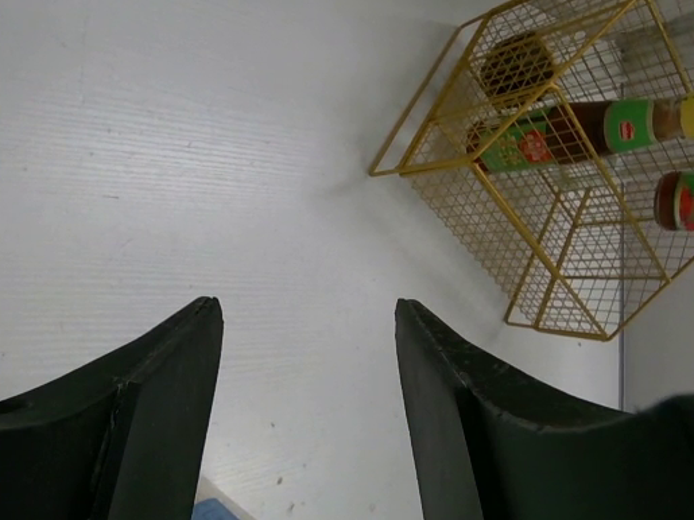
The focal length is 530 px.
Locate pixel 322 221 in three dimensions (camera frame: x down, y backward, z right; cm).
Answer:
(-3.2, -44.4, -2.1)

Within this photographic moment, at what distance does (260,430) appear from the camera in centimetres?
40.9

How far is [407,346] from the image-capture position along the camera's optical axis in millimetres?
125

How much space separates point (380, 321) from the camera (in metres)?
0.49

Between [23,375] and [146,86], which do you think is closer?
[23,375]

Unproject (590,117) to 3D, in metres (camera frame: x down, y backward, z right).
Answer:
(-0.111, -0.413, 0.190)

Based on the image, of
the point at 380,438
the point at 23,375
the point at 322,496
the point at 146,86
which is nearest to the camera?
the point at 23,375

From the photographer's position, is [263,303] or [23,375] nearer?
[23,375]

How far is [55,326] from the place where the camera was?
0.32 metres

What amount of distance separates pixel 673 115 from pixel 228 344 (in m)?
0.36

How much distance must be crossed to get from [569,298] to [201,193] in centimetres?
48.6

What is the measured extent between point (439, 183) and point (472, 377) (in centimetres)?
45.6

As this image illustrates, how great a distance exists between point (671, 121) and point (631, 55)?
1.770ft

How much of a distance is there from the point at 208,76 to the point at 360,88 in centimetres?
14.6

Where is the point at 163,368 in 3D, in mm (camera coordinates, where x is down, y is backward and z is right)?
(20, -96, -34)

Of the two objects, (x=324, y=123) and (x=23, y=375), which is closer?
(x=23, y=375)

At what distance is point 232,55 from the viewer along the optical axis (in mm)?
390

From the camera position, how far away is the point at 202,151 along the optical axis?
37.6 centimetres

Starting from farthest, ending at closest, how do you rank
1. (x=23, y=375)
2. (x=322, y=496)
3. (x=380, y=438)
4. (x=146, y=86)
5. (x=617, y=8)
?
1. (x=380, y=438)
2. (x=322, y=496)
3. (x=617, y=8)
4. (x=146, y=86)
5. (x=23, y=375)

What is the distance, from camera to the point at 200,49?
0.37 metres

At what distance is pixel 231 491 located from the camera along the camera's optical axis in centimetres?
39.3

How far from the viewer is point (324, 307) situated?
0.45m

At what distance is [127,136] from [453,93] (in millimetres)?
318
